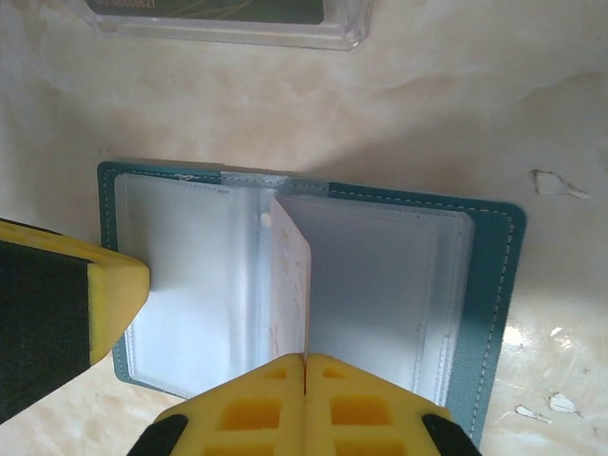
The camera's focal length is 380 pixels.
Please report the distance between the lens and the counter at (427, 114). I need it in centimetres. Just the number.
11.4
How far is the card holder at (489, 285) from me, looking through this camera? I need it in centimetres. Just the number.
11.9
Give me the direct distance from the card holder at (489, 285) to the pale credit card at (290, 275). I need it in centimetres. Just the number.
6.4
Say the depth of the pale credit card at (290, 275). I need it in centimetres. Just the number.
12.1
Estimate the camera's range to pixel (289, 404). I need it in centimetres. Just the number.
6.7
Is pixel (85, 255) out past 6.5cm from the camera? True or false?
true
